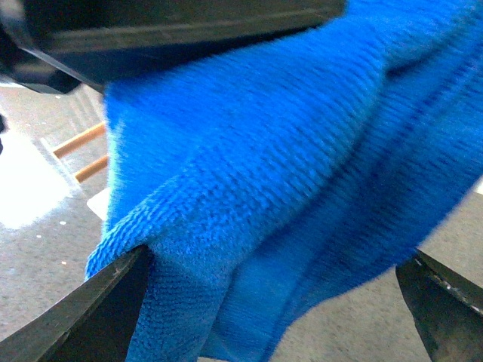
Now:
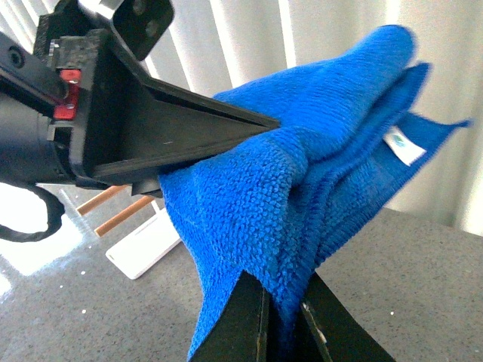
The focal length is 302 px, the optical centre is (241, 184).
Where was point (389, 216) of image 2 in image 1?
hidden
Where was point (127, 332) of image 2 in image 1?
hidden
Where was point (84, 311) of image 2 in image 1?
[64, 262]
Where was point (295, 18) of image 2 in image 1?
out of view
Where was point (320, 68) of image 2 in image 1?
out of view
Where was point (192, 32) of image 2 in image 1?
out of view
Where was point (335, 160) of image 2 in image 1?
moved
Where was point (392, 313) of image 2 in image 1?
hidden
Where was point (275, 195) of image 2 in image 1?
moved
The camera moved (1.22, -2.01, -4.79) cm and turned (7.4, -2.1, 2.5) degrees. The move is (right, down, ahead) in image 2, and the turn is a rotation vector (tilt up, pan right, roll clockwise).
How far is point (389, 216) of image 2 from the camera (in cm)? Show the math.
Match in image 1: hidden, so can't triangulate
Estimated depth ≈ 51.0 cm
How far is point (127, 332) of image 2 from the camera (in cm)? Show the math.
Match in image 1: hidden, so can't triangulate
Estimated depth ≈ 43.4 cm
